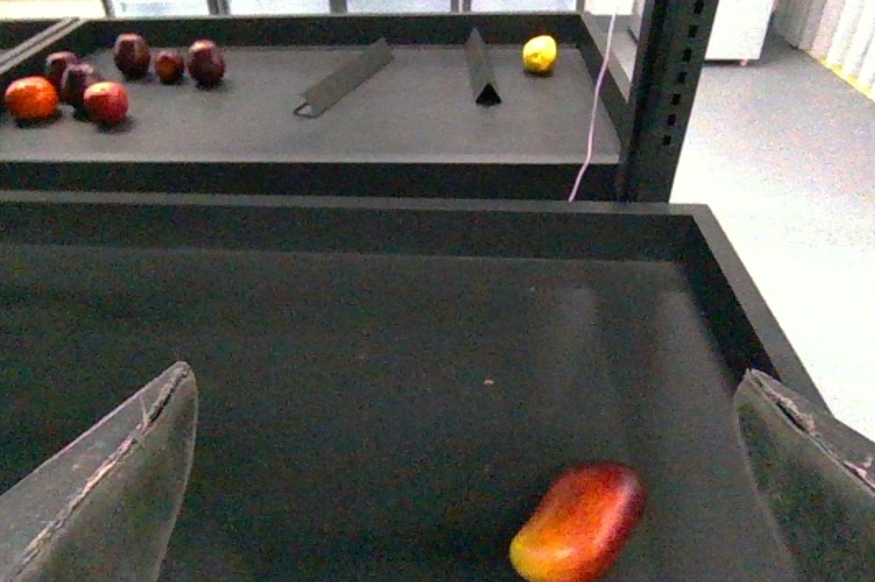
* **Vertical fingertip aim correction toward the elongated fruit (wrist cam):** Down.
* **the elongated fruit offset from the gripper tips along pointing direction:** 9 inches.
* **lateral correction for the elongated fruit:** Right by 4 inches.
